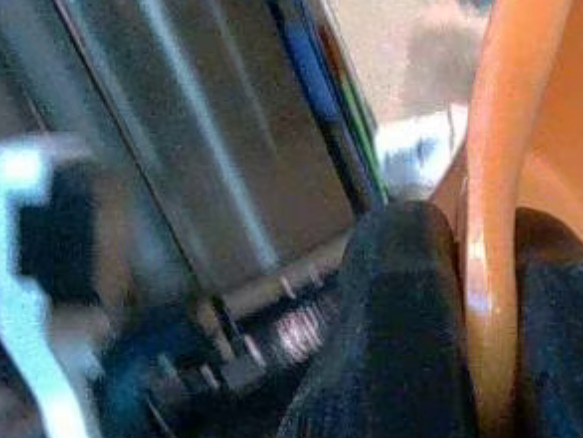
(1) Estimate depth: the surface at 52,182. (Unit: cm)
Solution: approx. 21.4cm
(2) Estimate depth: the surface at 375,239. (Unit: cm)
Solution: approx. 7.6cm
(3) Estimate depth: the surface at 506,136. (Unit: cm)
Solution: approx. 7.9cm
